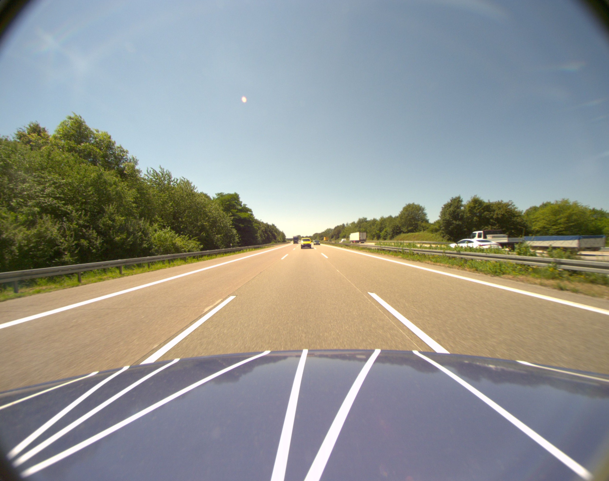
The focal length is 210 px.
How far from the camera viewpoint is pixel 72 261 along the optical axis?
13097 millimetres

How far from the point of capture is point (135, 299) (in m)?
6.52

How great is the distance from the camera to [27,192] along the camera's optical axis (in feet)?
42.0

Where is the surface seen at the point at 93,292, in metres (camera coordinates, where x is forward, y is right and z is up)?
(7.59, -7.52, -1.77)

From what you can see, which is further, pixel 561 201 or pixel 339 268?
pixel 561 201

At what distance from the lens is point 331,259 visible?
55.7 ft

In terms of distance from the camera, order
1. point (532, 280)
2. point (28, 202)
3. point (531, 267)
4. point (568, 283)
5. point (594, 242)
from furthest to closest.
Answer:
point (594, 242) > point (28, 202) > point (531, 267) > point (532, 280) > point (568, 283)

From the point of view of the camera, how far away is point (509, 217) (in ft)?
161

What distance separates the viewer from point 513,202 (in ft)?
159

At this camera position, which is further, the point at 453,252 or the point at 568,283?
the point at 453,252

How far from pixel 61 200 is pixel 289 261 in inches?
682

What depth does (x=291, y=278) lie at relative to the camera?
9314 mm

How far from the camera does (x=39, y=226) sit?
37.5ft

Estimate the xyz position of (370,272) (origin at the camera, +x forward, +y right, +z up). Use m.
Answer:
(10.31, 3.12, -1.41)

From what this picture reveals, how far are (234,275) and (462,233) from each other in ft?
201

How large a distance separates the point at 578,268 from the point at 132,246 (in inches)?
970

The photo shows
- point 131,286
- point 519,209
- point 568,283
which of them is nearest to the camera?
point 568,283

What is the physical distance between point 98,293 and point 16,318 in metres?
2.42

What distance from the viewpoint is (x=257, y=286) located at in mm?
7753

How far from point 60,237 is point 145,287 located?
10.8 meters

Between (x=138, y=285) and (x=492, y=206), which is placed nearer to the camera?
(x=138, y=285)

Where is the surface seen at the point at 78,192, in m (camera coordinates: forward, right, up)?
(16.36, -17.40, 3.81)

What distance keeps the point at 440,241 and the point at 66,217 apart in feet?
214
